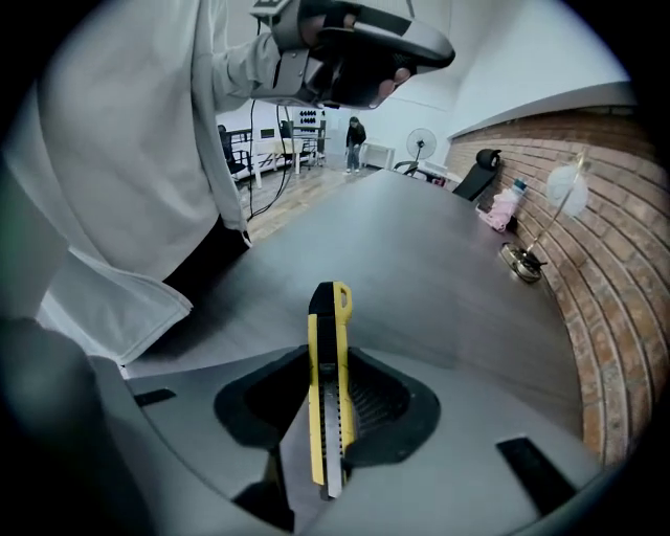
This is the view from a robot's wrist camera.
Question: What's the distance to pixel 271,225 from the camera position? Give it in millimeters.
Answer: 1832 mm

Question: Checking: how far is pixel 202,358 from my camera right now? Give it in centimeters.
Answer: 12.7 cm

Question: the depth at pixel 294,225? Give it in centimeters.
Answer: 31.3 cm

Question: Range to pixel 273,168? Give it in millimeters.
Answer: 3414 mm

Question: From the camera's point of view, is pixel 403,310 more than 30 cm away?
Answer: no

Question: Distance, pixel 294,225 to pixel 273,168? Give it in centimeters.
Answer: 420.0 cm

